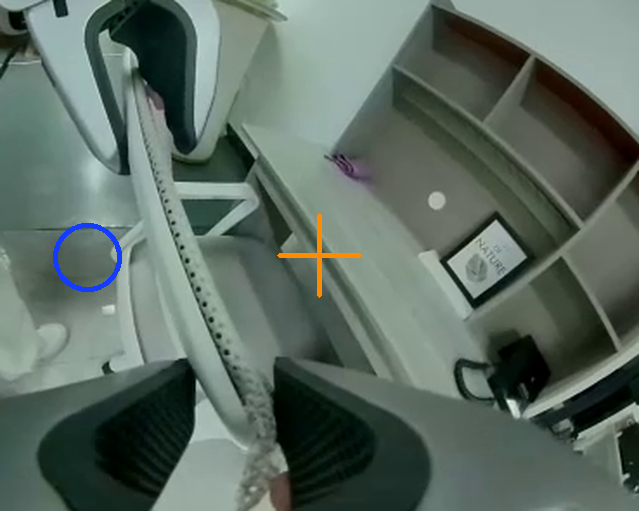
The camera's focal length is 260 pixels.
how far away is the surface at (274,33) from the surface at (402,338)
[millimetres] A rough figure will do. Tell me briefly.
About 1439mm.

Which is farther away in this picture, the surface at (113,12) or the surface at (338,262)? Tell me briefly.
The surface at (338,262) is farther.

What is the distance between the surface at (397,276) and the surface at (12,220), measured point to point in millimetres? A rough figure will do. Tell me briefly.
approx 1069mm

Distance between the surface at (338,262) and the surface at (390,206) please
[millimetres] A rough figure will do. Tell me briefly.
They're about 448mm apart.

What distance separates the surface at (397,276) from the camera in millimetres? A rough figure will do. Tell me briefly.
573mm.

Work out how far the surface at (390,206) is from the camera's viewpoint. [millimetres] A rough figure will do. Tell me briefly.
846mm.

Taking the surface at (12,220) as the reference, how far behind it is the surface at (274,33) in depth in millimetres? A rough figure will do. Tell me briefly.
That's about 646mm.

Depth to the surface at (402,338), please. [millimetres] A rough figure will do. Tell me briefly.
It's about 447mm away.

